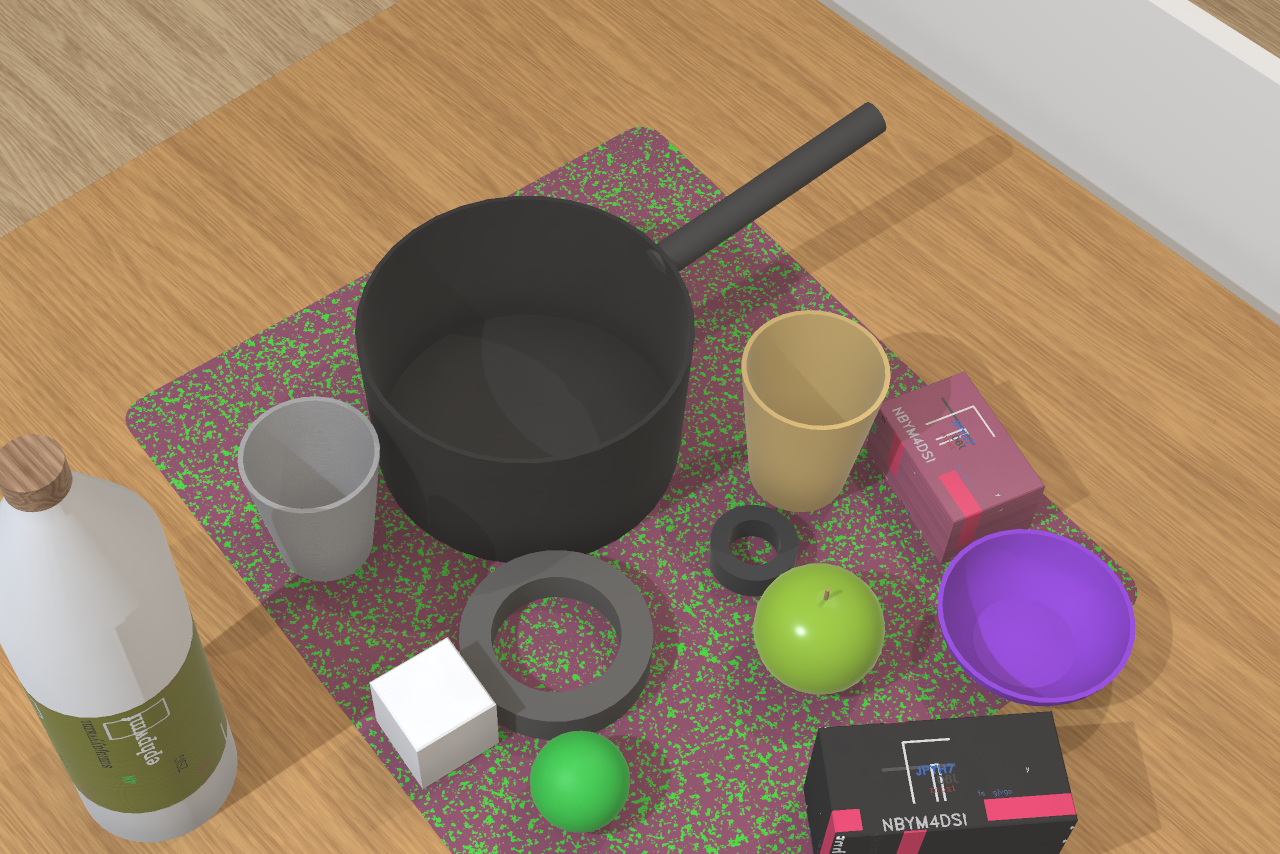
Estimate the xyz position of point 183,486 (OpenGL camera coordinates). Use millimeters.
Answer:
(-285, -37, -1163)

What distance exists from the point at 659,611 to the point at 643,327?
0.632ft

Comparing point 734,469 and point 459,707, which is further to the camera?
point 734,469

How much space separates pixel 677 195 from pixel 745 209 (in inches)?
6.91

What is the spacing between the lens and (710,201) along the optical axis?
4.305 feet

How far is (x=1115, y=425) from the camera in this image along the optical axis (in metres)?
1.21

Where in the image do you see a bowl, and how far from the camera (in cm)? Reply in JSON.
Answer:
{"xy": [1035, 617], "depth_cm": 112.4}

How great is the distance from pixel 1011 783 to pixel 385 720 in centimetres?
34.6

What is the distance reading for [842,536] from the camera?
1.16 meters

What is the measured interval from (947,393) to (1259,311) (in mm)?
305

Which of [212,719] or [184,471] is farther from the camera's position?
[184,471]

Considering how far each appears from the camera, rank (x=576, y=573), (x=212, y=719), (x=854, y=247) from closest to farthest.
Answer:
(x=212, y=719), (x=576, y=573), (x=854, y=247)

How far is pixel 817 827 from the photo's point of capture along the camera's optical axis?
1017 millimetres

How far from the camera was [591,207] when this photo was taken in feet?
3.78

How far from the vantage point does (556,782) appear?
1.00 m

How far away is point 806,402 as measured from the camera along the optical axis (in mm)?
1175

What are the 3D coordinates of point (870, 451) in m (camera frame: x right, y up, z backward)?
(0.147, -0.016, -1.189)

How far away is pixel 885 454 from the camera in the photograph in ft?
3.83

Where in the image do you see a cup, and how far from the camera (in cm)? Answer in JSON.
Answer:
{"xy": [314, 473], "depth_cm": 113.2}
